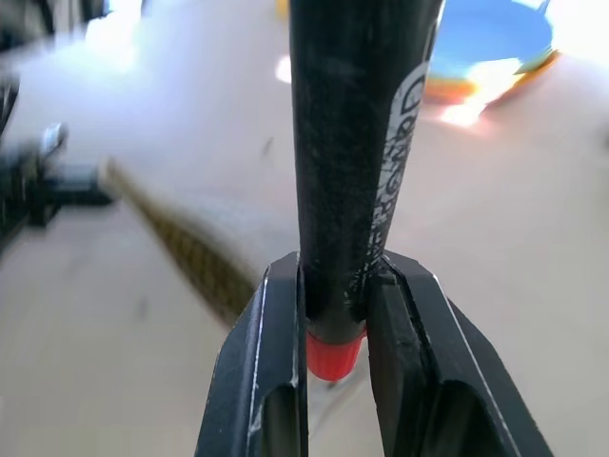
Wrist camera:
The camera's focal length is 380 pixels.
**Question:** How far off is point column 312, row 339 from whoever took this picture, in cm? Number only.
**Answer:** 9.5

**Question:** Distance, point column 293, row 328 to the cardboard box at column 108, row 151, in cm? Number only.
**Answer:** Not in frame

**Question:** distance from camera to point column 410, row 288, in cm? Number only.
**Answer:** 7.3

